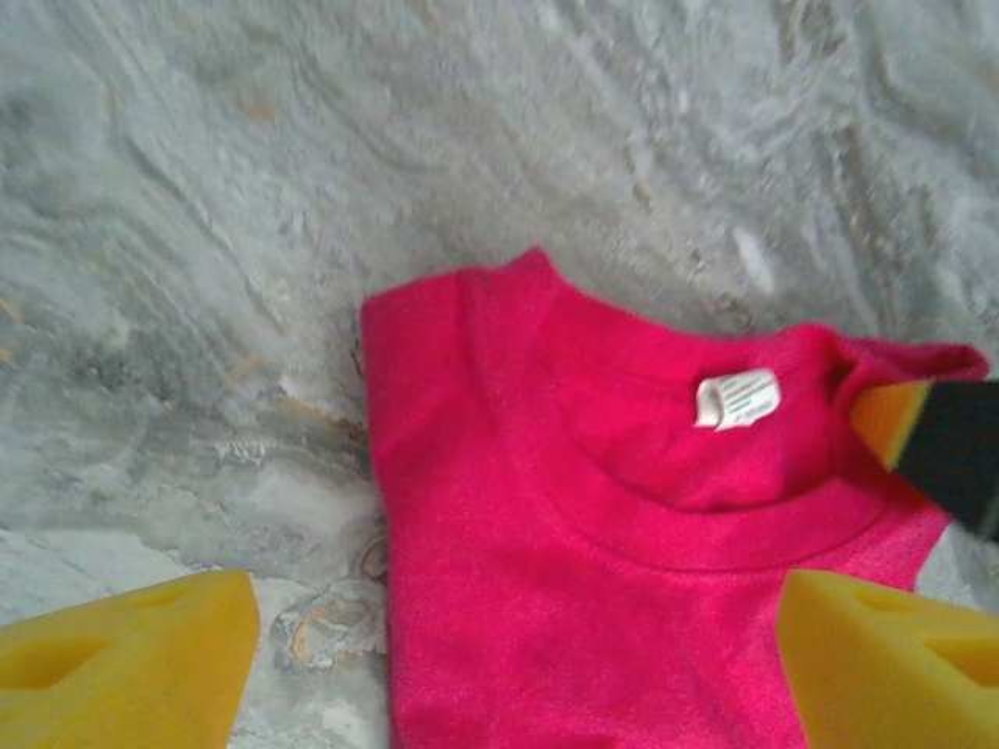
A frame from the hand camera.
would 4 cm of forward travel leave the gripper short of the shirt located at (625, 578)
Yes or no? yes
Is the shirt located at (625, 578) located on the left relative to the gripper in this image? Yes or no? no
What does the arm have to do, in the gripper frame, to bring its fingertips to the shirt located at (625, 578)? right by 3.6 cm; down by 7.4 cm; forward by 8.3 cm
